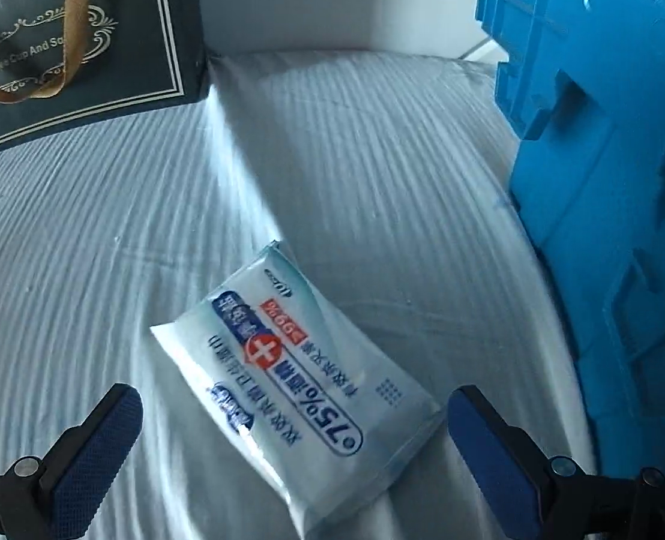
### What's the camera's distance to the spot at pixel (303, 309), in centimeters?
15.1 centimeters or so.

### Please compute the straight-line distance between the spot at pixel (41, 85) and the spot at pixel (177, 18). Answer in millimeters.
It's about 135 millimeters.

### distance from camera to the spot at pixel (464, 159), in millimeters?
252 millimeters or so.

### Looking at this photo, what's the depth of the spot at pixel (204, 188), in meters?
I'd estimate 0.214 meters.

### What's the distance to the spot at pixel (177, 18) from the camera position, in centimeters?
Depth: 21.8 centimeters.

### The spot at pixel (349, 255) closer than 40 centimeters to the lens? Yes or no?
Yes.

